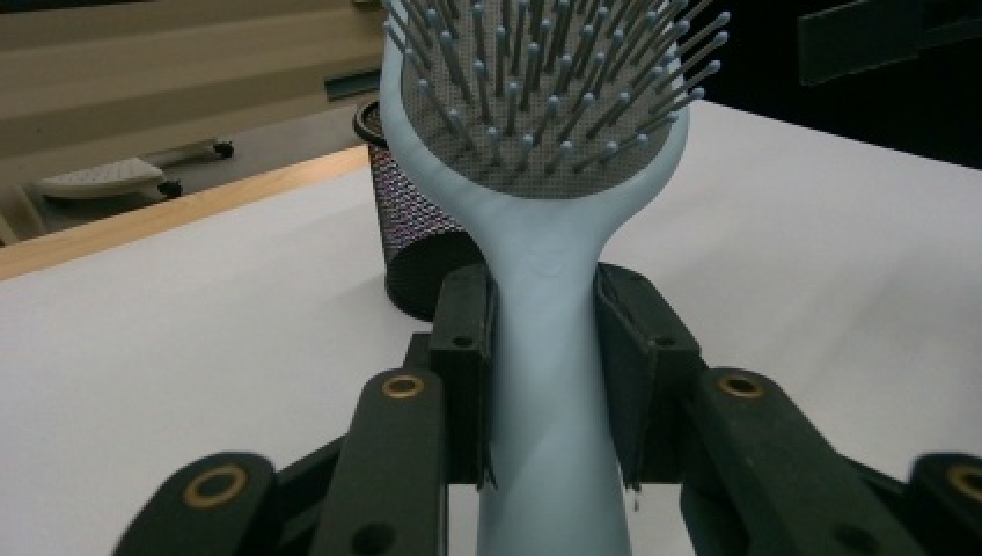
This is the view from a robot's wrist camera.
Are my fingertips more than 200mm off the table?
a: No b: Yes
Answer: a
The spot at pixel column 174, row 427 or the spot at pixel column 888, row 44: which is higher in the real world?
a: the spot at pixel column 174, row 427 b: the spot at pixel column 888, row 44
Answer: b
